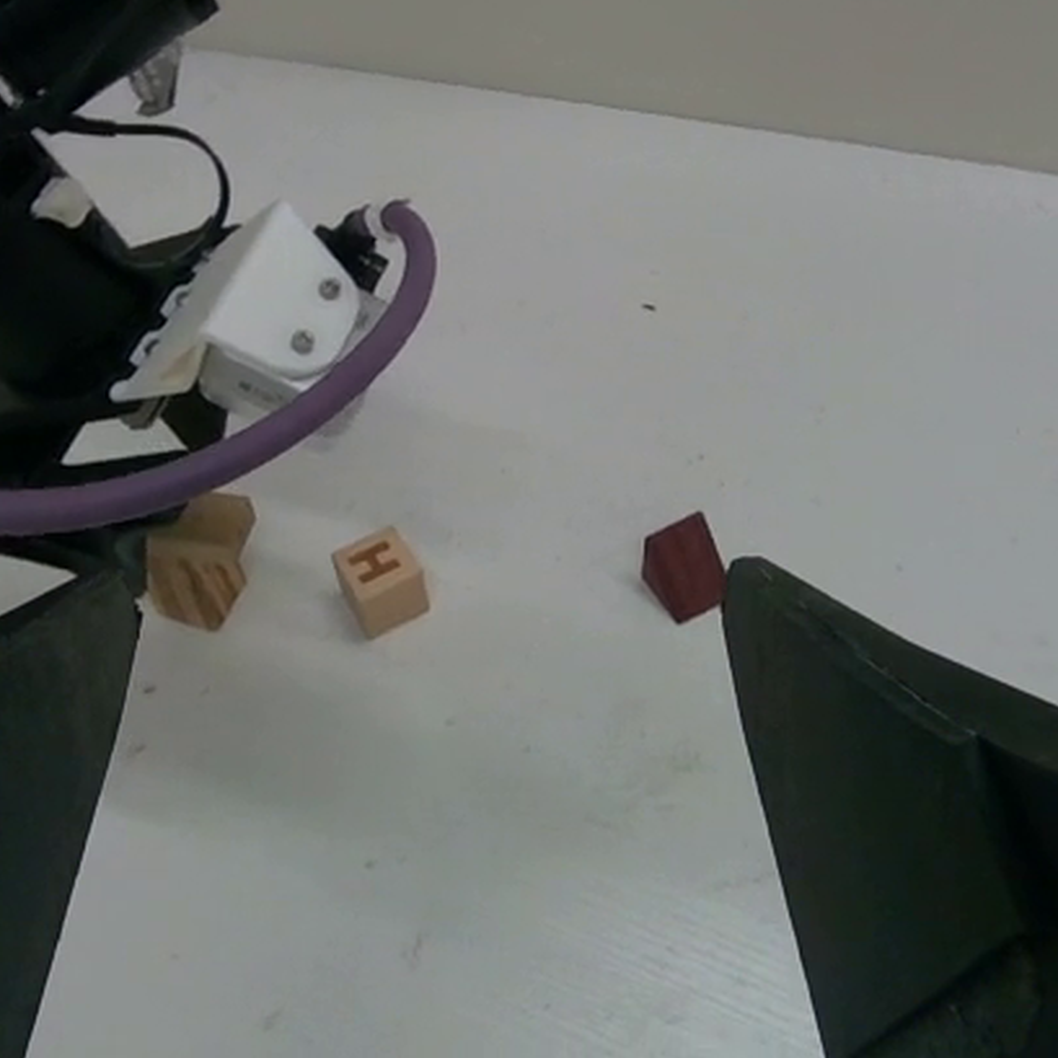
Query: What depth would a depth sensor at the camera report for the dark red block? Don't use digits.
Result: Forty-three centimetres
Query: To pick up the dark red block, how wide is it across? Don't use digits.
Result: Three centimetres
